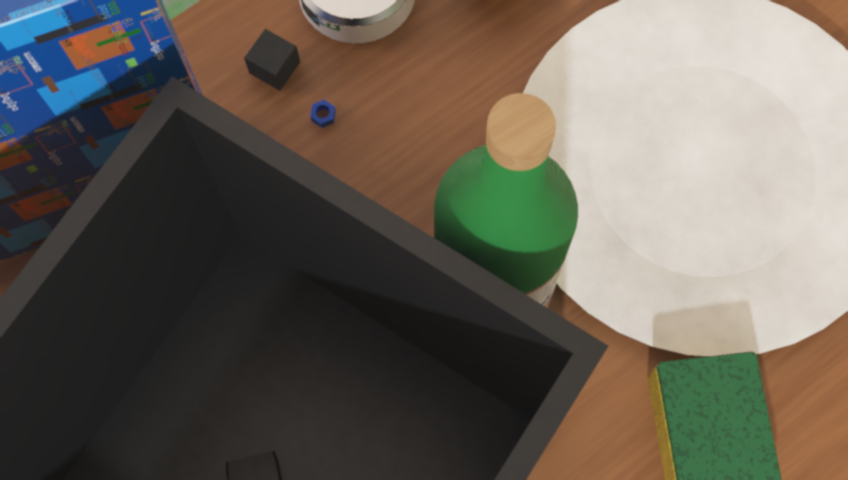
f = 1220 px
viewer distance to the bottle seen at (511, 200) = 581 millimetres
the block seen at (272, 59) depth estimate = 844 millimetres
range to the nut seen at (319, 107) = 856 millimetres
